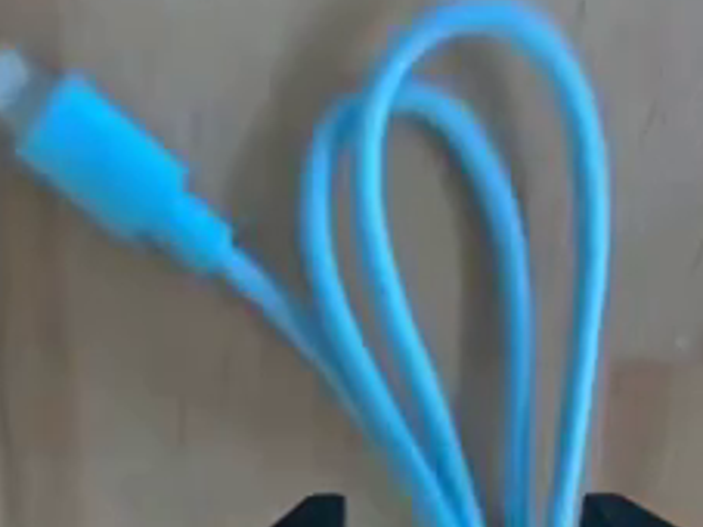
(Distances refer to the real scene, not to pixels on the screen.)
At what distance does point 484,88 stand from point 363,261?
2.4cm

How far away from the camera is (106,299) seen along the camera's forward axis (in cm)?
12.2

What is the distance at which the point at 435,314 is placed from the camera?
0.12m

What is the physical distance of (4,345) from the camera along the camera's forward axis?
4.84 inches

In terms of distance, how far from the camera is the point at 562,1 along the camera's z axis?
4.53 inches

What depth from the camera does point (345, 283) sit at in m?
0.12

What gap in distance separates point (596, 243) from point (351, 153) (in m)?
0.03

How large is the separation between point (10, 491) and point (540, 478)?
6.8 centimetres

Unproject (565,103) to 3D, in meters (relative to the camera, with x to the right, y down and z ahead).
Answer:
(0.024, -0.017, 0.112)

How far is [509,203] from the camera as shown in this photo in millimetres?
117

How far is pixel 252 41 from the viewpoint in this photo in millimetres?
115

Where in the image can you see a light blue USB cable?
(462,268)

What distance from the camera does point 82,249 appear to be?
121 mm

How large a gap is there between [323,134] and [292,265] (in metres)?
0.02

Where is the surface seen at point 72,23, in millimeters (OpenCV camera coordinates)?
(-31, -26, 115)
